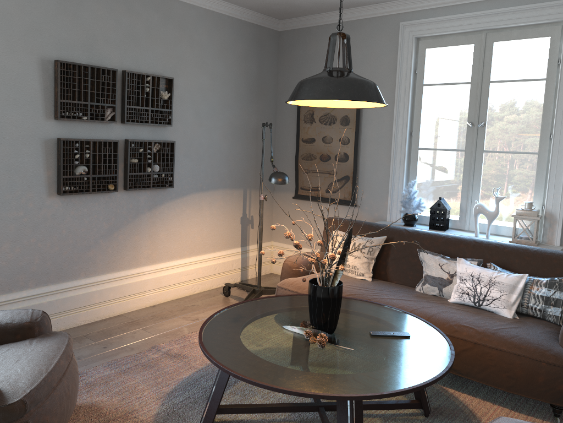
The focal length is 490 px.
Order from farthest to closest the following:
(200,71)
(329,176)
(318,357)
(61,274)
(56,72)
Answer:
(329,176) > (200,71) > (61,274) > (56,72) > (318,357)

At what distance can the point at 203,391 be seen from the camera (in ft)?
9.30

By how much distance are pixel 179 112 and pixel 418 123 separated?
2.14 metres

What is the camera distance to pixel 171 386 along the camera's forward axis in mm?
2862

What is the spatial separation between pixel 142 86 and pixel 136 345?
2037 millimetres

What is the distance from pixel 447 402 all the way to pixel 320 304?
3.46 feet

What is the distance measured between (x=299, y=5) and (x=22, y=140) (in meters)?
2.69

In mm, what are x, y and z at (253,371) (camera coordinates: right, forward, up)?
(-122, 2103, -703)

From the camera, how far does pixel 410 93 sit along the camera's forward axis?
14.3 feet

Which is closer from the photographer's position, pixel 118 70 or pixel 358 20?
pixel 118 70

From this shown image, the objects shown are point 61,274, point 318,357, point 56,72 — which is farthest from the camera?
point 61,274

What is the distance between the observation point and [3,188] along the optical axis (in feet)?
10.8

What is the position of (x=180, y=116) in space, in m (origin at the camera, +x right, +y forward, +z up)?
(-0.90, 4.37, 0.82)

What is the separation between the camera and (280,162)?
538 centimetres

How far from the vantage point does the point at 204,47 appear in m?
4.49

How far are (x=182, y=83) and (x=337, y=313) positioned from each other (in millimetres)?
2726

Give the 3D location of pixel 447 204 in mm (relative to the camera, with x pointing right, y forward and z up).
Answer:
(1436, 4211, 37)

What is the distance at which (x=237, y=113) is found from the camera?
16.1ft

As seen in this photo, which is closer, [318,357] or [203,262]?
[318,357]

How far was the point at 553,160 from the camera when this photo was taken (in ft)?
12.0

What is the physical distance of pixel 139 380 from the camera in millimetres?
2908

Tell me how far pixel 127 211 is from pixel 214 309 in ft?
3.70
